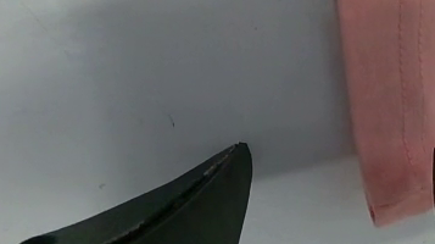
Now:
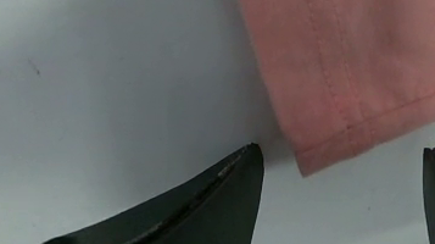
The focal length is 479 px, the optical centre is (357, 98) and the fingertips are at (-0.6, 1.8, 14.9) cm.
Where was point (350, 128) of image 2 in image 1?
[423, 189]
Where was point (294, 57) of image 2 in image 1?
[382, 125]
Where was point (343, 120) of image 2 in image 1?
[417, 182]
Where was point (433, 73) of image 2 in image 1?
out of view
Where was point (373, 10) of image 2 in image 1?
out of view
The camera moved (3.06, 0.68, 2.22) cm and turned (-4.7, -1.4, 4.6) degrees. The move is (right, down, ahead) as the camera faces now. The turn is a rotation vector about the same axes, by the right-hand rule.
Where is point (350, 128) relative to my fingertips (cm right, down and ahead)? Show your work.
In image 1: (423, 189)
Lens distortion: small
Without the rotation = (423, 189) rotated by (4.7, 1.4, -4.6) degrees = (440, 143)
Disparity in x = 440 − 350 = 90 px
Pixels from centre = 440 − 357 = 83 px
Depth = (focal length × move right − pixels from centre × move ahead) ÷ disparity = (479 × 3.06 − 83 × 2.22) ÷ 90 = (1465.74 − 184.26) ÷ 90 = 1281.48 ÷ 90 = 14.2 cm
Right of the camera = (x − centre x) × depth ÷ focal length = (350 − 357) × 14.2 ÷ 479 = -0.2 cm
Down from the camera = (y − centre y) × depth ÷ focal length = (128 − 98) × 14.2 ÷ 479 = 0.9 cm
From the fingertips = (right, down, depth) − fingertips = (-0.2, 0.9, 14.2) − (-0.6, 1.8, 14.9) = (0.4, -0.9, -0.7) cm
Would the fingertips close on that exact spot? maybe
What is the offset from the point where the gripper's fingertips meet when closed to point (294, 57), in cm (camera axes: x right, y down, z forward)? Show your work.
In image 1: (382, 125)
Lens distortion: small
Without the rotation = (382, 125) rotated by (4.7, 1.4, -4.6) degrees = (394, 83)
Disparity in x = 394 − 294 = 100 px
Pixels from centre = 394 − 357 = 37 px
Depth = (focal length × move right − pixels from centre × move ahead) ÷ disparity = (479 × 3.06 − 37 × 2.22) ÷ 100 = (1465.74 − 82.14) ÷ 100 = 1383.6 ÷ 100 = 13.8 cm
Right of the camera = (x − centre x) × depth ÷ focal length = (294 − 357) × 13.8 ÷ 479 = -1.8 cm
Down from the camera = (y − centre y) × depth ÷ focal length = (57 − 98) × 13.8 ÷ 479 = -1.2 cm
From the fingertips = (right, down, depth) − fingertips = (-1.8, -1.2, 13.8) − (-0.6, 1.8, 14.9) = (-1.2, -3.0, -1.1) cm
Would the fingertips close on that exact spot? no
